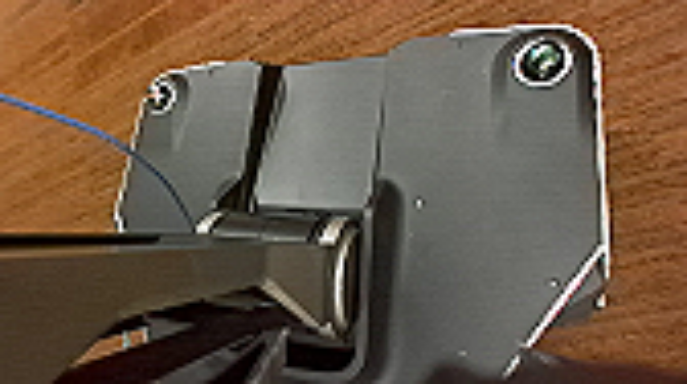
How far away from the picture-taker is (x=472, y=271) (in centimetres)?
37.7

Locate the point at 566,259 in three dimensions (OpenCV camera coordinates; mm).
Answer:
(214, 65, 353)

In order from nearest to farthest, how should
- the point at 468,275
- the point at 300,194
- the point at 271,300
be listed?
the point at 271,300, the point at 468,275, the point at 300,194

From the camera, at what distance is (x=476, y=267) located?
37.6 cm

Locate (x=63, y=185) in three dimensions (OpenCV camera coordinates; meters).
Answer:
(-0.824, -0.018, 1.089)

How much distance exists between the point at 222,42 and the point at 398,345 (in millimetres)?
800

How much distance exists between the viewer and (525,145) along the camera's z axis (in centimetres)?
38.7

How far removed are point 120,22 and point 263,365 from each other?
4.003 feet

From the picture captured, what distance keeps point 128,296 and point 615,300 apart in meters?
0.645

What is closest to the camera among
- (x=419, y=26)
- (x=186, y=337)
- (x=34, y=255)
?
(x=34, y=255)

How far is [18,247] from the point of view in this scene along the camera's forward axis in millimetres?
150

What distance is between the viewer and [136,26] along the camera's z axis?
1.006 meters

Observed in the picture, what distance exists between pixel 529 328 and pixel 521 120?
212 mm

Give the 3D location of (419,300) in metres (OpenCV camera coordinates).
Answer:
(0.080, 0.113, 0.384)

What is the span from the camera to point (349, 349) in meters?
0.410

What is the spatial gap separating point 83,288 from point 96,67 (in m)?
1.172

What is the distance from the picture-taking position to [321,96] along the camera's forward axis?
0.541 metres

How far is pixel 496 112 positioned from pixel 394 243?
0.597 ft

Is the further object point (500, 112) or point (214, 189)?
point (214, 189)

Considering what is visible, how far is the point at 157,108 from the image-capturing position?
23.43 inches

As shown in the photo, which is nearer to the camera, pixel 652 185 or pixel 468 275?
pixel 468 275

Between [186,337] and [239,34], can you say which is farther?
[239,34]

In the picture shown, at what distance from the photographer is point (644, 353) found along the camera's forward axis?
541 mm
